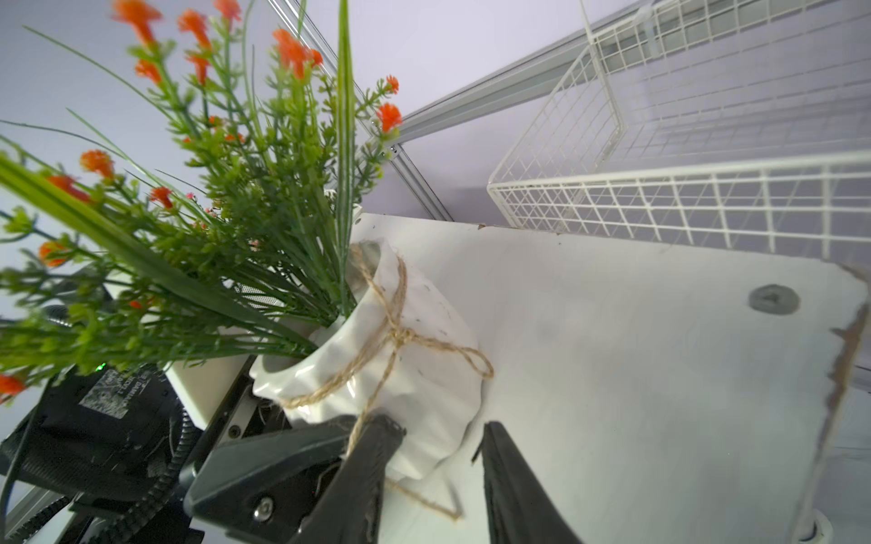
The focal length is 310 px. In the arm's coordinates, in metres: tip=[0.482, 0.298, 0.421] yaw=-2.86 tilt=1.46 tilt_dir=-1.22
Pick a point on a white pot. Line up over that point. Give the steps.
White pot: at (431, 393)
Going straight down, the gripper lands at: (507, 504)
Offset right in the picture ≈ -0.011 m
Offset up in the picture ≈ 0.028 m
Picture right, in the arm's axes = (cos(yaw), sin(yaw)) = (cos(-2.86), sin(-2.86)) = (-0.961, -0.278)
Picture up, in the arm's axes = (-sin(yaw), cos(yaw)) = (0.278, -0.961)
Move = offset right × picture right + offset up × picture up = -0.011 × (-0.961, -0.278) + 0.028 × (0.278, -0.961) = (0.018, -0.024) m
Goal = tip + move = (0.482, 0.298) + (0.018, -0.024) = (0.500, 0.274) m
Distance to move = √(0.018² + (-0.024)²) = 0.030 m
Already lined up (within 0.02 m)? 0.030 ≥ 0.02, so no
